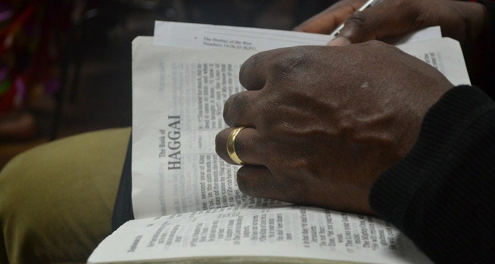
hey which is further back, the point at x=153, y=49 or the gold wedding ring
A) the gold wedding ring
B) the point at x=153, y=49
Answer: B)
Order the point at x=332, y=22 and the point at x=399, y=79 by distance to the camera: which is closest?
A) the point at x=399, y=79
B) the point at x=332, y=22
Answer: A)
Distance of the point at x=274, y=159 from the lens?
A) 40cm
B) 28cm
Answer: A)
